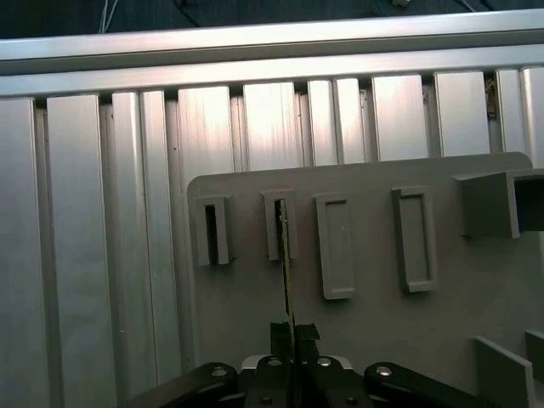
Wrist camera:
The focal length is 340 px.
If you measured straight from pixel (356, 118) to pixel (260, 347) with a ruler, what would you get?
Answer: 148mm
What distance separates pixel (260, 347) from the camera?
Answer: 194mm
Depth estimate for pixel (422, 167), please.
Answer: 200mm
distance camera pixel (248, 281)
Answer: 196mm
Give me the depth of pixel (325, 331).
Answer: 195mm
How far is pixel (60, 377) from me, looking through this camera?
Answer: 199mm
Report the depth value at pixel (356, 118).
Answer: 207mm
